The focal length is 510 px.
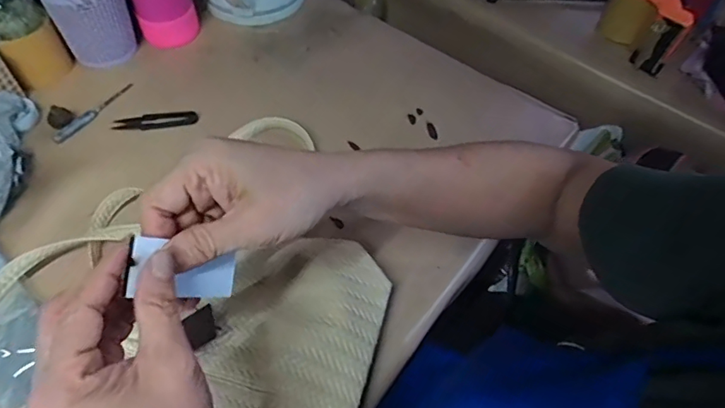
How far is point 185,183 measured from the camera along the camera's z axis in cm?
27.3

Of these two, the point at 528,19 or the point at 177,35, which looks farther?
the point at 528,19

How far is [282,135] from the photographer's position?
610 mm

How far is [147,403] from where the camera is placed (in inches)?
9.06

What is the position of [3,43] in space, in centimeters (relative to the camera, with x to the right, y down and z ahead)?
(-42.3, -18.9, 59.7)

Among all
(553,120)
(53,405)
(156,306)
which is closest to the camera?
(53,405)

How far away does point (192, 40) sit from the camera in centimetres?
71.1

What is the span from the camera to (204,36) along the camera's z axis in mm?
722

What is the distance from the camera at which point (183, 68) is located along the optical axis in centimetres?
68.4

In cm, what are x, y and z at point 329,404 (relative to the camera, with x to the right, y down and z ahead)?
(-2.6, 15.7, 39.6)

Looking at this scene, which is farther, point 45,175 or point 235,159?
point 45,175

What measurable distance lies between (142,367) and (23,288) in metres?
0.329

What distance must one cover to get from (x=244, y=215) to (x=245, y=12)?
1.780ft

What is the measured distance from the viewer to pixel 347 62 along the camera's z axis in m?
0.671

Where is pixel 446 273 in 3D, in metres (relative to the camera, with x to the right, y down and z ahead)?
(0.086, 0.071, 0.515)

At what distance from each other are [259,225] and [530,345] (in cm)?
19.6

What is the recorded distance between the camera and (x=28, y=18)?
599mm

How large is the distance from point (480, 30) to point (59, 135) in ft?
2.046

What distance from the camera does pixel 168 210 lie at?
275 millimetres

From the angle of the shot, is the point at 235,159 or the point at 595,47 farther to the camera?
the point at 595,47

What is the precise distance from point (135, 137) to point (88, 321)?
0.420 m

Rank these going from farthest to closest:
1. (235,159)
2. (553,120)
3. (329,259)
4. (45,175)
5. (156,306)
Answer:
(553,120) → (45,175) → (329,259) → (235,159) → (156,306)

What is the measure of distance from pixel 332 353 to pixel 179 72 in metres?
0.458
